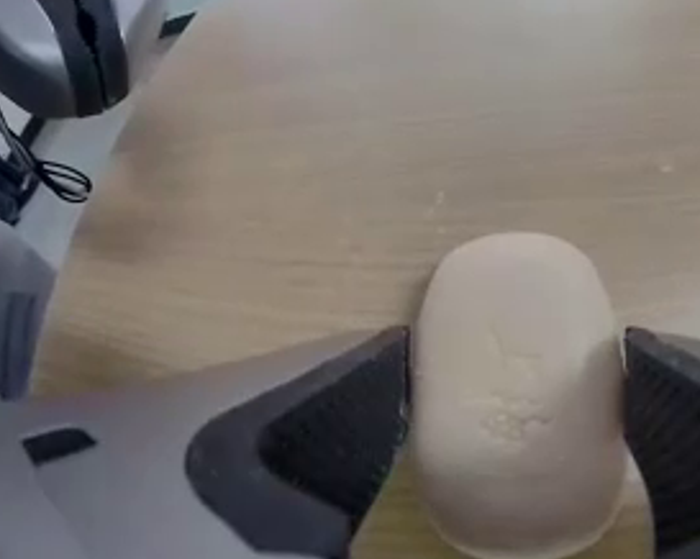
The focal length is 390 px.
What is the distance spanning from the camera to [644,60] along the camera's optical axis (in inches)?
5.20

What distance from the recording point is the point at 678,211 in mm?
110

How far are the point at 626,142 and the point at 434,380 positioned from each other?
12.5 cm

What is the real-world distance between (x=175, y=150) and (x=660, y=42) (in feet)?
0.931

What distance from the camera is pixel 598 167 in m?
0.129

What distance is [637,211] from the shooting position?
0.118 metres

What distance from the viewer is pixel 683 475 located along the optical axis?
0.198 feet

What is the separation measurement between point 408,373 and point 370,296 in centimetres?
4.8

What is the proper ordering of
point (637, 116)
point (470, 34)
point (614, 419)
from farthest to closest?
point (470, 34) → point (637, 116) → point (614, 419)

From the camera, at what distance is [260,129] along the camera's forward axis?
20.8cm

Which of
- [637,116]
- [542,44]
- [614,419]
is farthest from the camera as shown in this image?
[542,44]

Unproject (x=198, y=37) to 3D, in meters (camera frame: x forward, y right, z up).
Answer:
(0.277, -0.131, 0.173)

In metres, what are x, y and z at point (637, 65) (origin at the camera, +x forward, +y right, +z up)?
(0.133, 0.137, 0.101)

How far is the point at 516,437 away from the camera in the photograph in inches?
3.53

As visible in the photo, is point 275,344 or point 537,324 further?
point 275,344

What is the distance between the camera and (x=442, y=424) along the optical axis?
98 millimetres

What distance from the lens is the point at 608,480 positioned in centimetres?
8.3

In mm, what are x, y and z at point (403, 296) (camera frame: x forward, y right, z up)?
(146, 19, -6)

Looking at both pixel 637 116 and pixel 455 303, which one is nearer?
pixel 455 303

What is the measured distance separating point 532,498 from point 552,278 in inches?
2.18

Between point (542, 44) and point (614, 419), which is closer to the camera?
point (614, 419)

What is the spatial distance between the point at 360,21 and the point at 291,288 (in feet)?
0.562

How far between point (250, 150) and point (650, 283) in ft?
0.637
